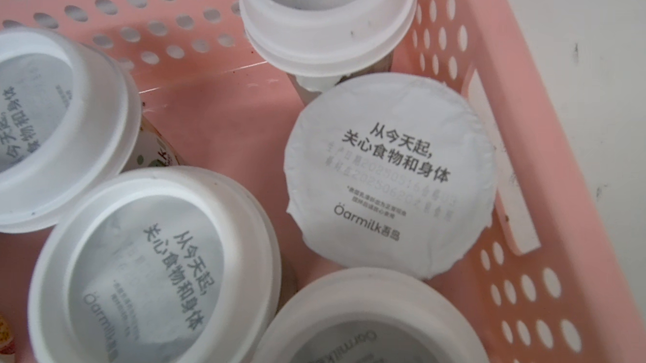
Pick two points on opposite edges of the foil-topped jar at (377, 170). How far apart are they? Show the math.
True span ≈ 7.2 cm
Opposite edges: (284, 155), (496, 190)
Apparent span = √((496 - 284)² + (190 - 155)²) = 215 px
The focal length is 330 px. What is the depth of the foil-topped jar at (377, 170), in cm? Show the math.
Distance = focal length · true span / apparent span = 330 · 7.2 / 215 = 11.1 cm
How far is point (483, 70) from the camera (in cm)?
11.7
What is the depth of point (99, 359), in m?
0.09
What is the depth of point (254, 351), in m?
0.10
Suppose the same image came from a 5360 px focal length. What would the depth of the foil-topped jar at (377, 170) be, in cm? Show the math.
Distance = focal length · true span / apparent span = 5360 · 7.2 / 215 = 179.5 cm
